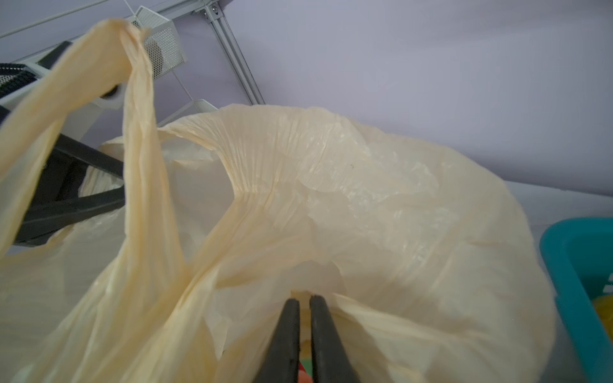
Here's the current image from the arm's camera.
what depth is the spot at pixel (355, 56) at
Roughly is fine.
It's 379 millimeters away.
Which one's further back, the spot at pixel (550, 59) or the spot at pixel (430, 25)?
The spot at pixel (430, 25).
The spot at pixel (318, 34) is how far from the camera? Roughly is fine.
397 millimeters.
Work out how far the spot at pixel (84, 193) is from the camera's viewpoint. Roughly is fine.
Depth: 133 millimeters.
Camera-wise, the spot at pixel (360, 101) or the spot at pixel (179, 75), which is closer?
That's the spot at pixel (360, 101).
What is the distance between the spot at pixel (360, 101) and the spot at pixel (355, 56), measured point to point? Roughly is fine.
The distance is about 78 millimeters.
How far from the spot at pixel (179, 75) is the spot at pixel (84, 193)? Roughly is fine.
Around 476 millimeters, point to point.
